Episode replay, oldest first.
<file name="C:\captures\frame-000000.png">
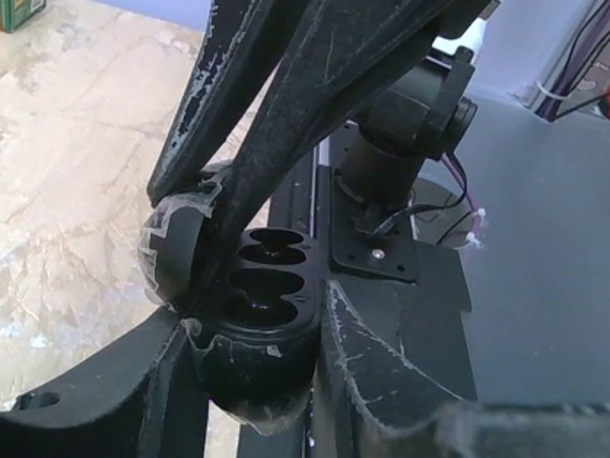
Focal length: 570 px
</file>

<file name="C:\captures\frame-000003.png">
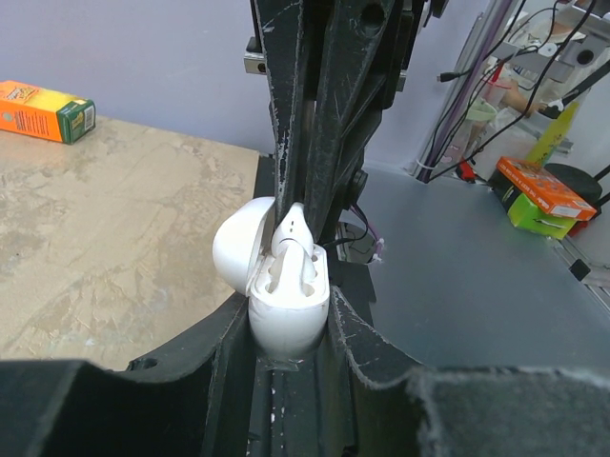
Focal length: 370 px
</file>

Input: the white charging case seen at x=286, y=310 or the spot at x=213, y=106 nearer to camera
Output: white charging case seen at x=286, y=310
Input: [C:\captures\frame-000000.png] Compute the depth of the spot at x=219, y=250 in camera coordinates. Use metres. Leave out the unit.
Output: 0.120
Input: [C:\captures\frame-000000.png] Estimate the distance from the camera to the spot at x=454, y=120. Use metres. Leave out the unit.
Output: 0.399
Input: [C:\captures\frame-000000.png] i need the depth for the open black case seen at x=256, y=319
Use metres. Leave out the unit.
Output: 0.116
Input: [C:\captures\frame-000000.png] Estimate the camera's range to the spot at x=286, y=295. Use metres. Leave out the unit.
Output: 0.121
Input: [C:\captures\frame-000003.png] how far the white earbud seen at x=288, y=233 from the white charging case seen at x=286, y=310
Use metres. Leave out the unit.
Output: 0.035
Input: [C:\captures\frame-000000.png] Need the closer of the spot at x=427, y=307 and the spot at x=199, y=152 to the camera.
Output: spot at x=199, y=152
